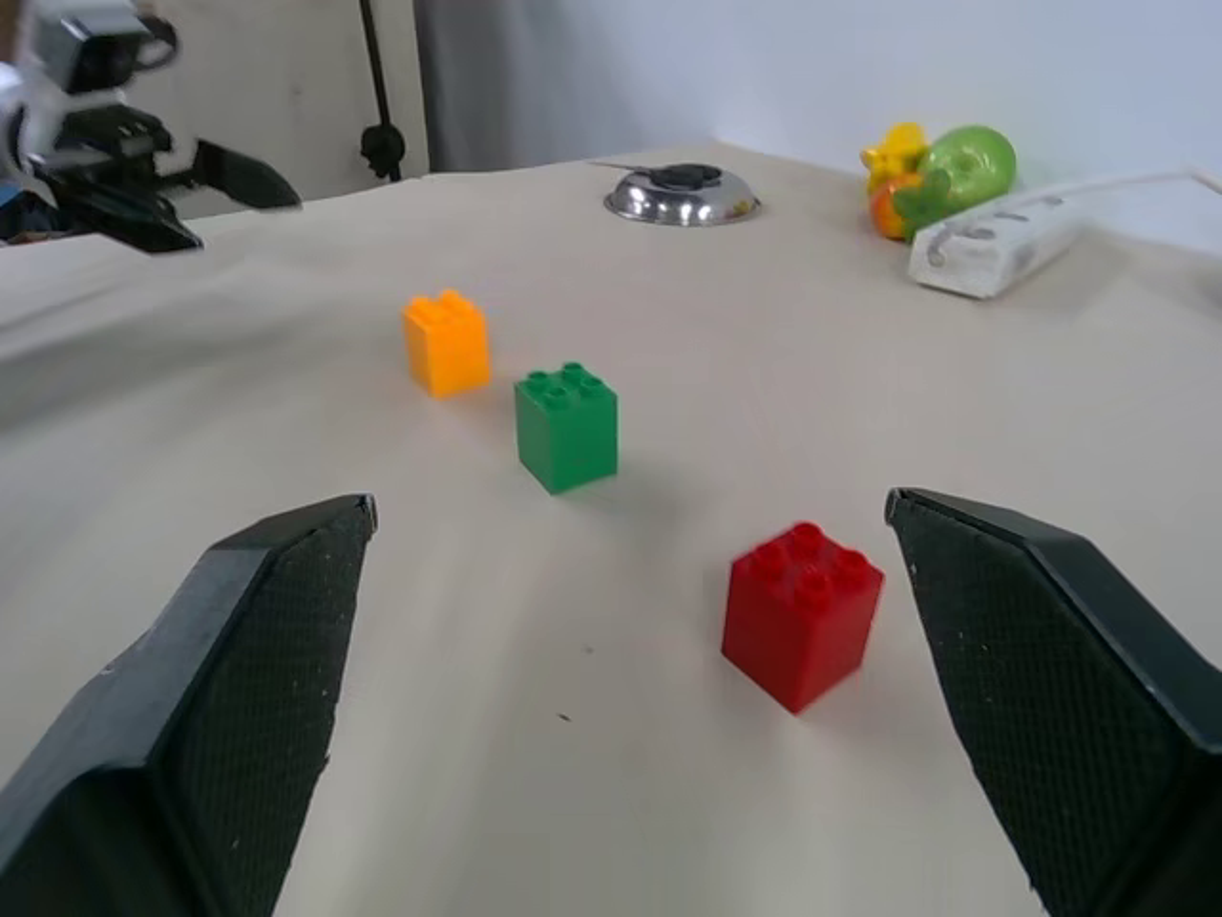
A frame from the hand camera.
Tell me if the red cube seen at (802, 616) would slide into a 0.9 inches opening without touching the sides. No
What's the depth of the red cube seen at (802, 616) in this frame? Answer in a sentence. In camera coordinates, the red cube seen at (802, 616) has a depth of 20.5 centimeters.
